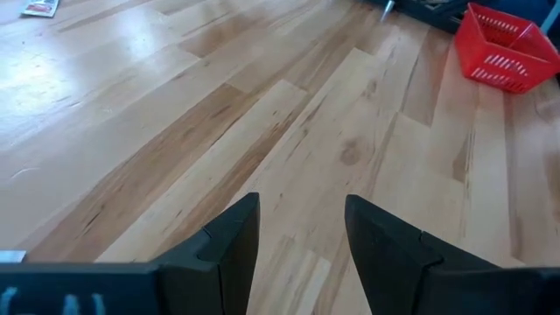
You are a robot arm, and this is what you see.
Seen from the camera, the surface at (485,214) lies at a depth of 26.1 centimeters.
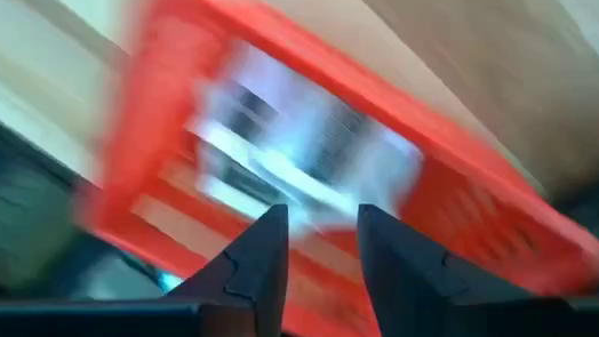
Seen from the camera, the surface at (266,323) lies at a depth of 7.0 centimeters.
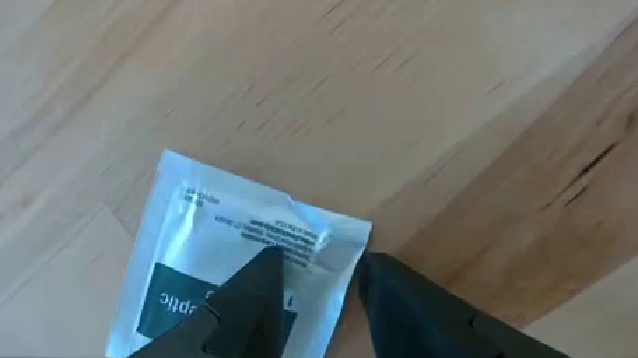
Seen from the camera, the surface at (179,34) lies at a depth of 9.0 centimeters.
